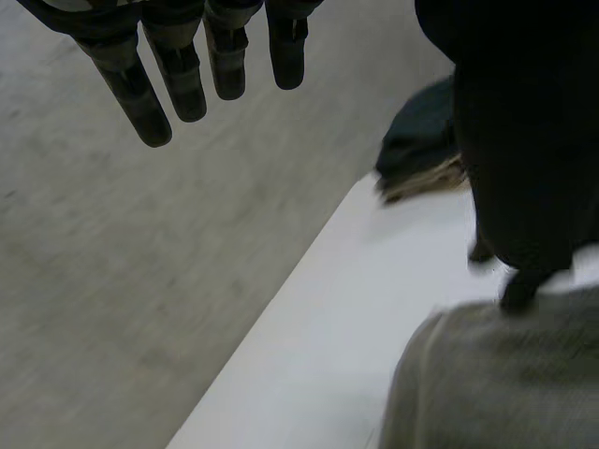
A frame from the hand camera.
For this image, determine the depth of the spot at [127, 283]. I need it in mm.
588 mm

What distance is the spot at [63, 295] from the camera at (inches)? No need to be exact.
21 in

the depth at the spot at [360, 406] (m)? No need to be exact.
0.34 m

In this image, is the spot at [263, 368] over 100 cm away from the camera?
Nope

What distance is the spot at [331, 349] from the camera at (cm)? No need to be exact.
45 cm

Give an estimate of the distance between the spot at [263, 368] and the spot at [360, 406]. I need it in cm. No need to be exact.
22 cm

